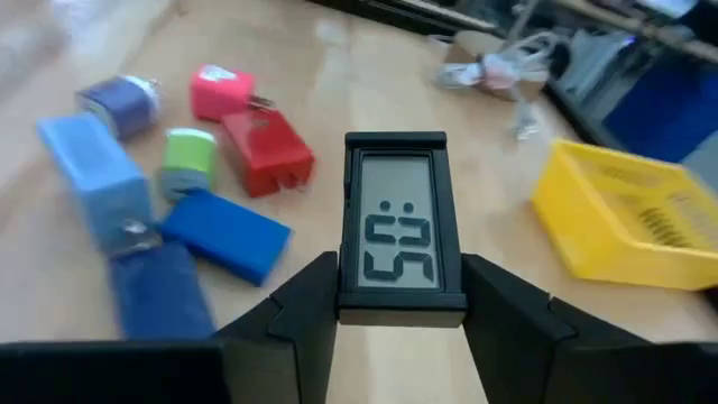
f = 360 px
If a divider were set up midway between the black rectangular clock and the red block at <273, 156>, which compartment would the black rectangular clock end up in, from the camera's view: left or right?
right

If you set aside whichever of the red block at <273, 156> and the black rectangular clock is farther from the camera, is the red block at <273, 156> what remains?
no

